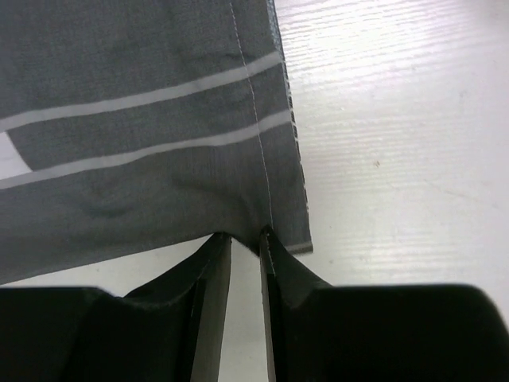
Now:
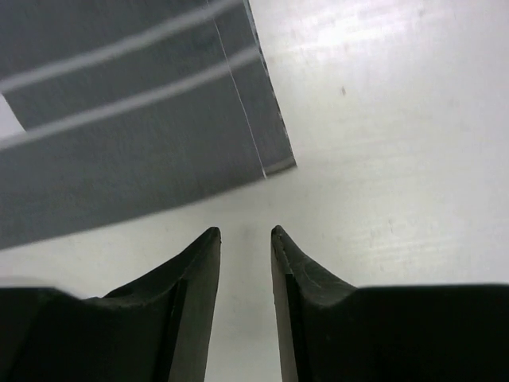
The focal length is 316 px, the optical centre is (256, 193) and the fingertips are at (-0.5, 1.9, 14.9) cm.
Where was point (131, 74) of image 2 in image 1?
[158, 125]
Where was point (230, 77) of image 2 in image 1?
[257, 140]
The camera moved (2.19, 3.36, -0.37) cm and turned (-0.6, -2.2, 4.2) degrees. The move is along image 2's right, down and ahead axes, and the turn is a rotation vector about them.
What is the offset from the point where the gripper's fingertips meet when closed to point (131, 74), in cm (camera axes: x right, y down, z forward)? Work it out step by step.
Match in image 1: (158, 125)
Lens distortion: small
With the camera's turn undone = (158, 125) rotated by (0.6, 2.2, -4.2) degrees = (166, 129)
Shift in y = 129 - 74 = 55 px
Pixels from centre = 129 - 193 = -64 px
Depth = (focal length * move down - pixels from centre * move ahead) / shift = (316 * 3.36 - (-64) * (-0.37)) / 55 = (1061.76 - 23.68) / 55 = 1038.08 / 55 = 18.9 cm
Right of the camera = (x - centre x) * depth / focal length = (131 - 256) * 18.9 / 316 = -7.5 cm
Down from the camera = (y - centre y) * depth / focal length = (74 - 193) * 18.9 / 316 = -7.1 cm
Offset = (right, down, depth) - fingertips = (-7.5, -7.1, 18.9) - (-0.5, 1.9, 14.9) = (-7.0, -9.0, 4.0) cm
Would the fingertips close on that exact spot? no
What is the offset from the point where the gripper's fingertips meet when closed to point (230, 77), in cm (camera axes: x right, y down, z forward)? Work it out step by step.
Match in image 1: (257, 140)
Lens distortion: small
With the camera's turn undone = (257, 140) rotated by (0.6, 2.2, -4.2) degrees = (265, 136)
Shift in y = 136 - 77 = 59 px
Pixels from centre = 136 - 193 = -57 px
Depth = (focal length * move down - pixels from centre * move ahead) / shift = (316 * 3.36 - (-57) * (-0.37)) / 59 = (1061.76 - 21.09) / 59 = 1040.67 / 59 = 17.6 cm
Right of the camera = (x - centre x) * depth / focal length = (230 - 256) * 17.6 / 316 = -1.4 cm
Down from the camera = (y - centre y) * depth / focal length = (77 - 193) * 17.6 / 316 = -6.5 cm
Offset = (right, down, depth) - fingertips = (-1.4, -6.5, 17.6) - (-0.5, 1.9, 14.9) = (-0.9, -8.4, 2.7) cm
Would the fingertips close on that exact spot? no
